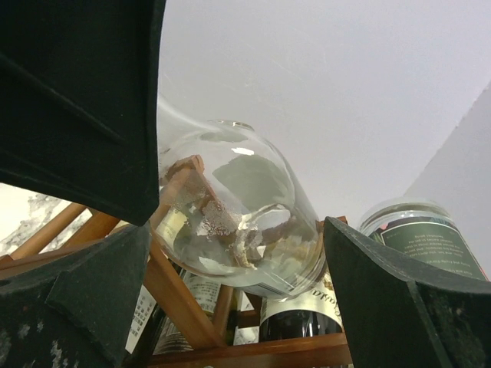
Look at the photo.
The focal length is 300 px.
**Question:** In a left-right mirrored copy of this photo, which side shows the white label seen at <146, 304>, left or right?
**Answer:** right

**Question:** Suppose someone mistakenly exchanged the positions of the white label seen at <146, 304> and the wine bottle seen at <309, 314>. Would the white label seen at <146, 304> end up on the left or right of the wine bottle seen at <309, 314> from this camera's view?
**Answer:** right

